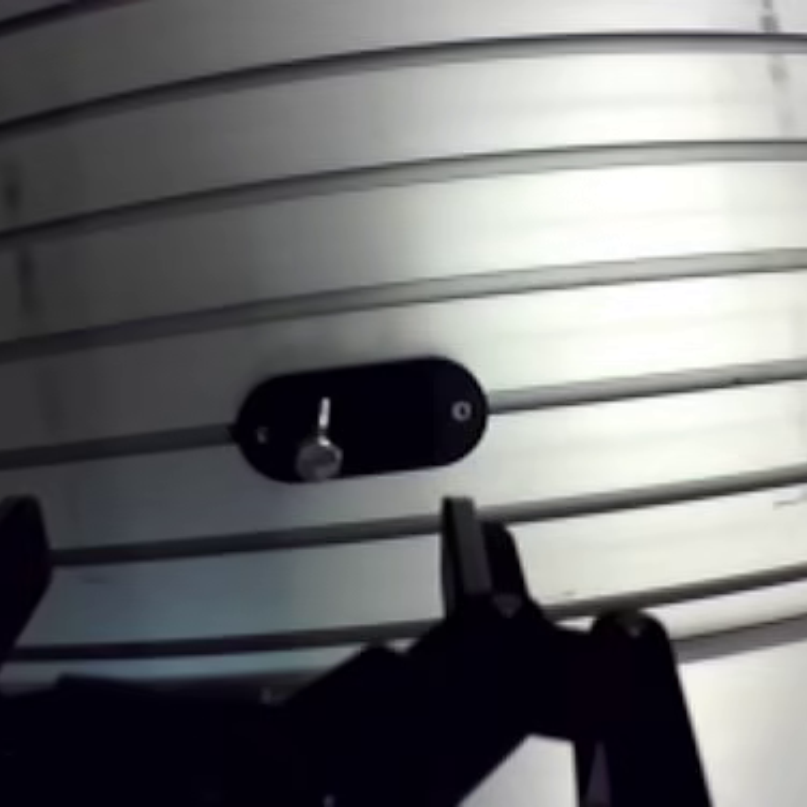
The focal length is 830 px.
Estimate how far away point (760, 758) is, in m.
0.368
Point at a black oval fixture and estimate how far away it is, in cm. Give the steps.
Location: (372, 419)
Edges: (235, 435), (485, 406)
Apparent size = √((485 - 235)² + (435 - 406)²) = 252 px
True size ≈ 10.4 cm
Depth = focal length × true size / apparent size = 830 × 10.4 / 252 = 34.3 cm
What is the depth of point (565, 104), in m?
0.320
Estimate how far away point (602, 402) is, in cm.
34.6
